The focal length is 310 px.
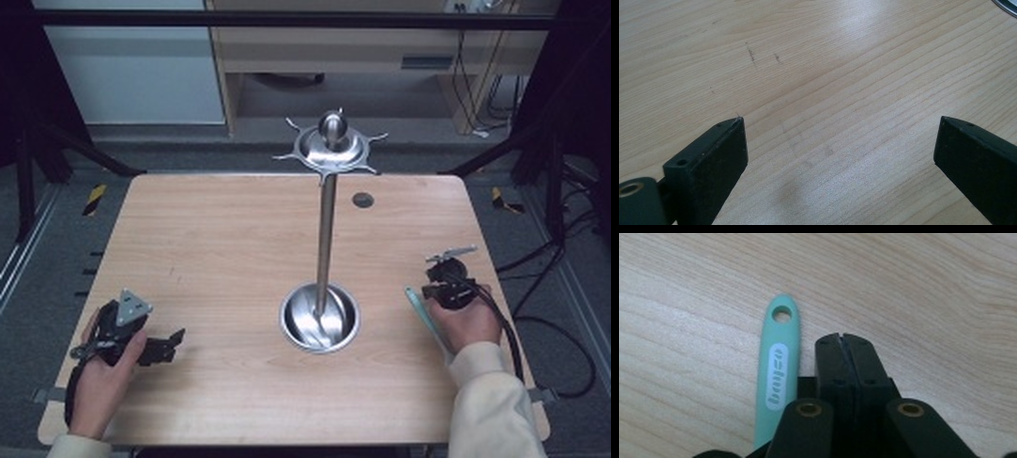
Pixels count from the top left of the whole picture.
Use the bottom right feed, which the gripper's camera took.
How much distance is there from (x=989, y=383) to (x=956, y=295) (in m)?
0.039

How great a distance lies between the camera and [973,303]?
13.4 centimetres

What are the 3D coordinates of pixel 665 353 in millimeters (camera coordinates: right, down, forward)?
(-60, 3, 121)

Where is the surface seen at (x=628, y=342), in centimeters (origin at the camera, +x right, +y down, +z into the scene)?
(-7.5, -0.1, 12.1)

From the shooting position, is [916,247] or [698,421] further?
[916,247]

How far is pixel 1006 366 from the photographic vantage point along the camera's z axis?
0.127 metres

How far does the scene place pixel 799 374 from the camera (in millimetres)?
122

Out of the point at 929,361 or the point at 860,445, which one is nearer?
the point at 860,445

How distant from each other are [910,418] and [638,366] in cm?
10.3

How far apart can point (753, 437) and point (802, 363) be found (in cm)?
3.3

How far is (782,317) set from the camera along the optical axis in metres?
0.127

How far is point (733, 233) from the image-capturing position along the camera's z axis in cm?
13.6

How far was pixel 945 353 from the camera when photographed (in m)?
0.127

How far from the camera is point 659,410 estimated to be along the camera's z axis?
0.378 feet

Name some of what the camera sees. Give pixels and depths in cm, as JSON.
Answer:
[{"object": "mint-green handle", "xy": [776, 375], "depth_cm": 11.6}]

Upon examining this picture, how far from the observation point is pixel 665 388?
117 mm

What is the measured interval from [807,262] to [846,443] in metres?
0.083

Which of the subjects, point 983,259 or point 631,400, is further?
point 983,259
